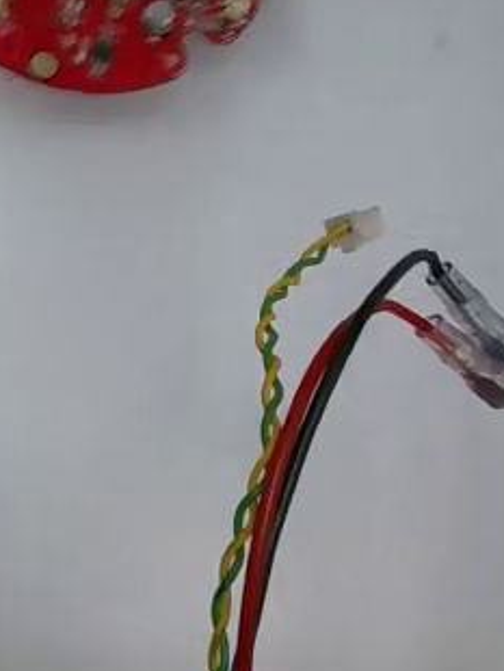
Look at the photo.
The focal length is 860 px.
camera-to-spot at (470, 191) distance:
24.2 centimetres
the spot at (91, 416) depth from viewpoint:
23.8 centimetres
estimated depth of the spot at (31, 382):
23.5 centimetres
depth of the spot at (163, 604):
24.6 centimetres
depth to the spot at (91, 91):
21.5 centimetres
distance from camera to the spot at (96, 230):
23.3 centimetres
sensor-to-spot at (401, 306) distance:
23.9 centimetres
